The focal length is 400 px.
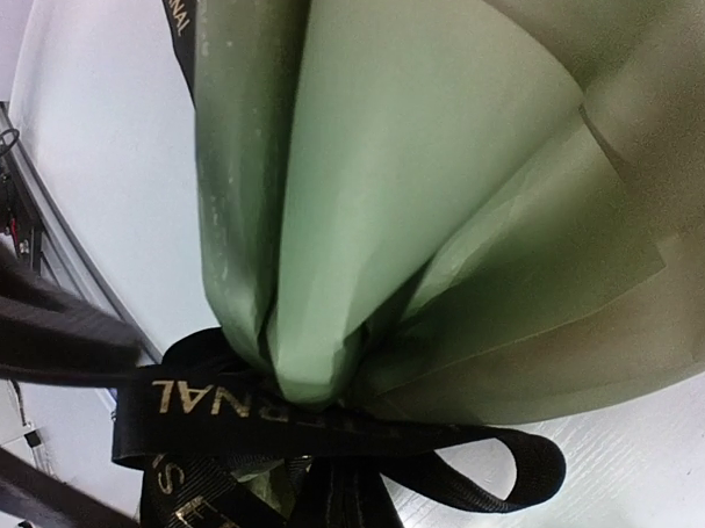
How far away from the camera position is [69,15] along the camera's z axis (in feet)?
0.828

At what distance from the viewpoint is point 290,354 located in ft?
0.262

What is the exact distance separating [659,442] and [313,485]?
117mm

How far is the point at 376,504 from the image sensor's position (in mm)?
68

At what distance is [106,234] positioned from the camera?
246 millimetres

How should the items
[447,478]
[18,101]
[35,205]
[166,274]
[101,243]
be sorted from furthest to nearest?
1. [18,101]
2. [35,205]
3. [101,243]
4. [166,274]
5. [447,478]

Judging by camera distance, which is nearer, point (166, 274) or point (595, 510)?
point (595, 510)

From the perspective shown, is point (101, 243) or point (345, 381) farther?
point (101, 243)

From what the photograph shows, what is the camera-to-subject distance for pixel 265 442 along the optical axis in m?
0.081

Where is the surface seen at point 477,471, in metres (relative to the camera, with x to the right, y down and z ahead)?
(0.049, 0.080, 0.135)

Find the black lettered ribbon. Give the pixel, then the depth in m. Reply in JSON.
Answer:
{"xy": [222, 399], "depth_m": 0.087}

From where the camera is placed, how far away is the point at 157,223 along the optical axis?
0.208 m

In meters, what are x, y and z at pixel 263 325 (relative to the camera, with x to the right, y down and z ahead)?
(-0.019, 0.013, 0.084)

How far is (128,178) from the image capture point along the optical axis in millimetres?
219

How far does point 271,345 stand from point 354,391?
0.026 m

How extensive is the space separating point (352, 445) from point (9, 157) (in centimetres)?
50.4

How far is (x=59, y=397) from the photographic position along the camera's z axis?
1.189 feet

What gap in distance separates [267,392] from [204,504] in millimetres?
31
